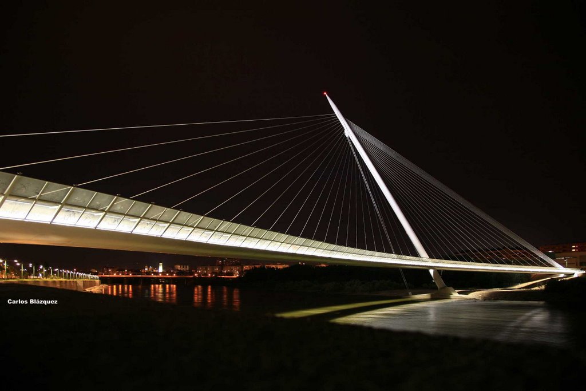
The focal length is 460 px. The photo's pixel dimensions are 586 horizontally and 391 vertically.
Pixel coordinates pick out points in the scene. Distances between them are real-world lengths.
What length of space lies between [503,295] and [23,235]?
46597 mm

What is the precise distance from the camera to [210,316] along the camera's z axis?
485 inches

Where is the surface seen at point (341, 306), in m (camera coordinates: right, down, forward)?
(4.12, 9.46, 39.41)

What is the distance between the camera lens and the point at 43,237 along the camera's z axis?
837 inches

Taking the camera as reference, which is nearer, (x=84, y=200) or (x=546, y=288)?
(x=84, y=200)

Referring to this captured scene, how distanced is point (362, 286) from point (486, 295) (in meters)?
25.4

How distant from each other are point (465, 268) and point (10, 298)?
4854 centimetres

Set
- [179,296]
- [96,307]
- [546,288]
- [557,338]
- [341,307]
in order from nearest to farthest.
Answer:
[96,307] → [557,338] → [341,307] → [546,288] → [179,296]

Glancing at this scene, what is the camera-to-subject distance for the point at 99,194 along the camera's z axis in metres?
18.8

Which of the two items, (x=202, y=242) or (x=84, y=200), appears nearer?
(x=84, y=200)

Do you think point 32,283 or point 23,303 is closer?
point 23,303

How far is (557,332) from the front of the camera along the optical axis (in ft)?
65.0

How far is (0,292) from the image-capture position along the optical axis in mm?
23328

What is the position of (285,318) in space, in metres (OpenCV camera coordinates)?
(-0.20, 3.23, 12.15)

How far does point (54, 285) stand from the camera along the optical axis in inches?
1517

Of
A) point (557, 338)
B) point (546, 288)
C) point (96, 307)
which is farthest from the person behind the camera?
point (546, 288)

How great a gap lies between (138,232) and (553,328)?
65.5 feet

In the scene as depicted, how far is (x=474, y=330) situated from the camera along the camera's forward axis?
21.4m

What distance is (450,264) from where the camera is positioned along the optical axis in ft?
173

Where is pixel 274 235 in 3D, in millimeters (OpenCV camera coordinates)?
(-1183, 2591, 30344)

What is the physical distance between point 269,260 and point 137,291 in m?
45.1

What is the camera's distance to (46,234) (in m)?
20.3

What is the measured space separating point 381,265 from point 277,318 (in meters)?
37.4
